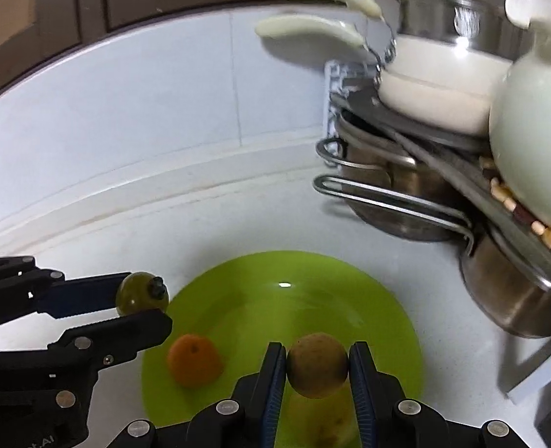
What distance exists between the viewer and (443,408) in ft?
0.558

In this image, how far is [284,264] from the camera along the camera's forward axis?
0.281m

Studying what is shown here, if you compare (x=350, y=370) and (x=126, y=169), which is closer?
(x=350, y=370)

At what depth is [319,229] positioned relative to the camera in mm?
344

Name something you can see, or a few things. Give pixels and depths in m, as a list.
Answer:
- yellow-green fruit [328,422]: 0.138 m
- orange [195,360]: 0.187 m
- tomato [138,300]: 0.127 m
- brown kiwi [318,363]: 0.103 m
- plate [313,285]: 0.266 m

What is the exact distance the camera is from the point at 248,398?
79 mm

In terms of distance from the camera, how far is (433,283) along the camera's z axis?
268 millimetres

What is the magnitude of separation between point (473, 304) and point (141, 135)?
45.1 cm

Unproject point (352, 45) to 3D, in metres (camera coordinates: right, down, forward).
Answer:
(0.077, -0.204, 0.287)

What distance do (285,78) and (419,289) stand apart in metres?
0.315

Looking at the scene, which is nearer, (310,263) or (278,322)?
(278,322)

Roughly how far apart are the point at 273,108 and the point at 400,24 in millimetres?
208

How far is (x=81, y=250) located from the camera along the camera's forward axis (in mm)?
355

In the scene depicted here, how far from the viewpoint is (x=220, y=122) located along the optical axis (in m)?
0.398

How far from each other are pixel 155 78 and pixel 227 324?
12.28 inches

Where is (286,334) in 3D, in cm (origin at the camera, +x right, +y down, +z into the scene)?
(0.8, 9.0, 23.6)

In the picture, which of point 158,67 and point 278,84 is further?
point 278,84

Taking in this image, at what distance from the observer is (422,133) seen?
0.767 ft
